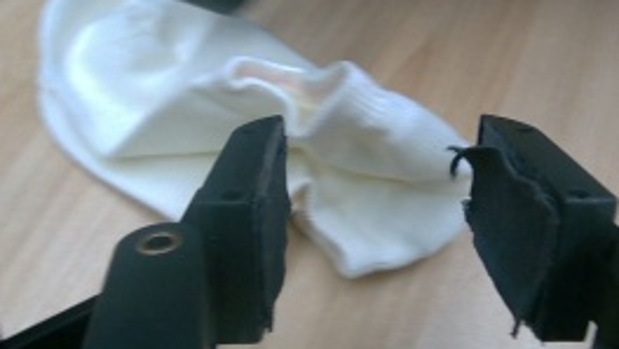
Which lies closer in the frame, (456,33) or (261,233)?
(261,233)

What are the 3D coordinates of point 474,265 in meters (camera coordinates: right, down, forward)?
(0.055, 0.031, 0.167)

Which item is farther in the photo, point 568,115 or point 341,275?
point 568,115

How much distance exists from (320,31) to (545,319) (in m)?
0.177

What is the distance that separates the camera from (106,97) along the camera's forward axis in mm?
192

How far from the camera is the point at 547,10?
0.235 m

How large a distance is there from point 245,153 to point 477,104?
0.463 ft

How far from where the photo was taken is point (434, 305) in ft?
0.523

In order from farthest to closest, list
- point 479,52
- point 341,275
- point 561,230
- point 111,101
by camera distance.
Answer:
point 479,52 > point 111,101 > point 341,275 > point 561,230

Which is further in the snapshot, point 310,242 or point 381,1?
point 381,1

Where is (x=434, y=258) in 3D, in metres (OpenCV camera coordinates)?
(0.042, 0.028, 0.168)

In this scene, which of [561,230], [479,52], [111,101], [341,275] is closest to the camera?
[561,230]

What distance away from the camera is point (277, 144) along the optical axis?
95 mm

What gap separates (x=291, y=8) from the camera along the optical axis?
237 millimetres

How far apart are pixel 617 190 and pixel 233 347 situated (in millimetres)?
147

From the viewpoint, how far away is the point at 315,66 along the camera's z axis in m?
0.210

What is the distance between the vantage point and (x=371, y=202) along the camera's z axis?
173mm

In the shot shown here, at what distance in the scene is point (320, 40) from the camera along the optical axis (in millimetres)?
225

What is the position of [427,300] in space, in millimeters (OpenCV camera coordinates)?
(38, 40, 161)

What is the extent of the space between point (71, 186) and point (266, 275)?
133mm

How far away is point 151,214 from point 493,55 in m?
0.156

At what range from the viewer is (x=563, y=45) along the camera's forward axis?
221 mm

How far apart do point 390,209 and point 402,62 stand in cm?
7.6
